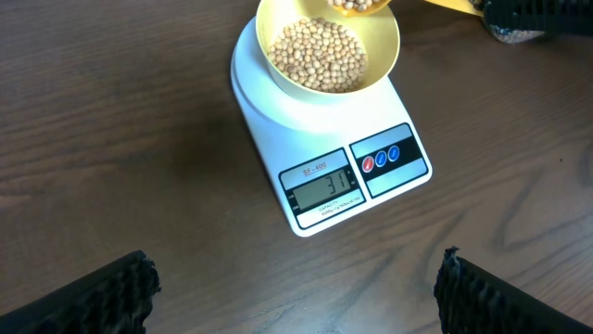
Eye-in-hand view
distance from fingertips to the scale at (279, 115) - 19 centimetres
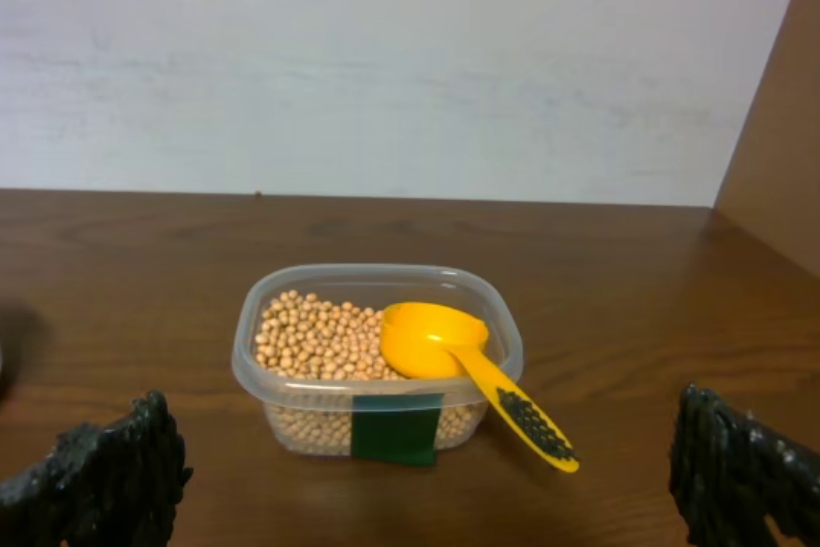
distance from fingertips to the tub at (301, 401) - 15 centimetres
